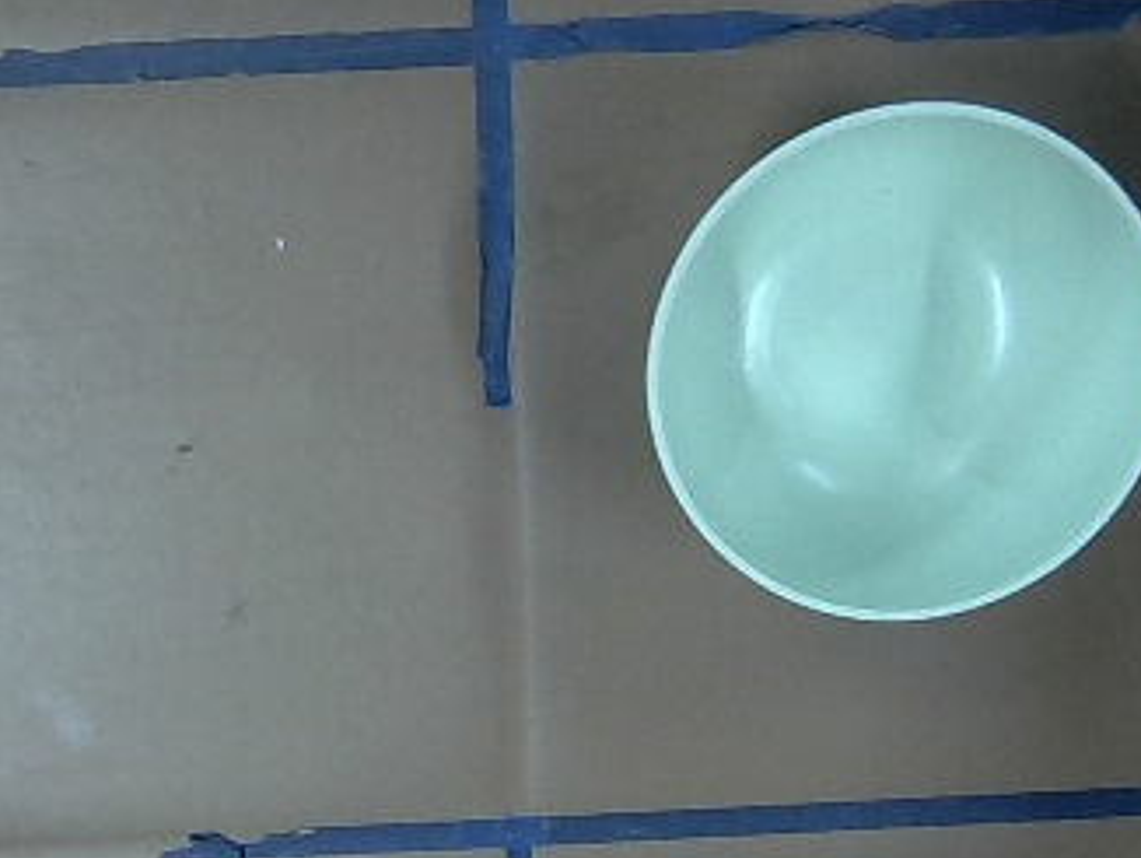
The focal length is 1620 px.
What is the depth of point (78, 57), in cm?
43.9
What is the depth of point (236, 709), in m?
0.495
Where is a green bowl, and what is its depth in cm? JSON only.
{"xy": [915, 327], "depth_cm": 45.9}
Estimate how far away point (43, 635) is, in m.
0.487
